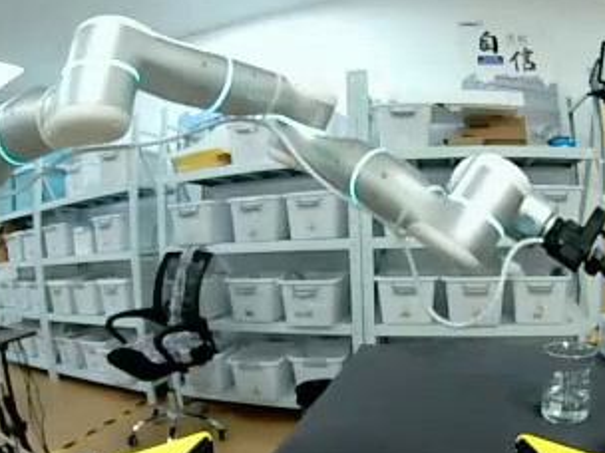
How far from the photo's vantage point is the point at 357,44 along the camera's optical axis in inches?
99.89

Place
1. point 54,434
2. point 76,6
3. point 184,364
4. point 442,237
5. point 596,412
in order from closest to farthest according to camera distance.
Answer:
point 596,412 < point 442,237 < point 184,364 < point 54,434 < point 76,6

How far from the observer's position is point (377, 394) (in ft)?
1.718

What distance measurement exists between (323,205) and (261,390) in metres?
1.016

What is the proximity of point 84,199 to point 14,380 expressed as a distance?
1.644 meters

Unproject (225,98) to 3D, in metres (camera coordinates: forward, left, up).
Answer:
(0.651, 0.126, 0.208)

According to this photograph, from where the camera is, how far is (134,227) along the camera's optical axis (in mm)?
2424

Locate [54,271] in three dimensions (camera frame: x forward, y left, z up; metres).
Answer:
(3.107, 2.114, -0.286)

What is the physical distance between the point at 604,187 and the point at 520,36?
3.986 ft

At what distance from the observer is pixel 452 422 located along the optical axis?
0.411m

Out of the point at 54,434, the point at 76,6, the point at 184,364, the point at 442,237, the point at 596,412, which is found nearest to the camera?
the point at 596,412

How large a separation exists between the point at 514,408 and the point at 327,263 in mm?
2003

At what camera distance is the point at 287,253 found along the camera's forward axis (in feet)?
8.235

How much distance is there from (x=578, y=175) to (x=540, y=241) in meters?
1.815

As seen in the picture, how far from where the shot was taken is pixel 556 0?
209.4 cm

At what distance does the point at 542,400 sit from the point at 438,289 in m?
1.543

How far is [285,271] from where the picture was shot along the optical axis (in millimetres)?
2485

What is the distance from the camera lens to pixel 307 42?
2.657 m

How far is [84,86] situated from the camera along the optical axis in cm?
49.4

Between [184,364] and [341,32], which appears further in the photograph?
[341,32]

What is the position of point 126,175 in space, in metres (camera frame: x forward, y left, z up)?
(2.501, 1.120, 0.349)

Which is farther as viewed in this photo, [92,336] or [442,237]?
[92,336]

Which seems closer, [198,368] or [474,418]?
[474,418]
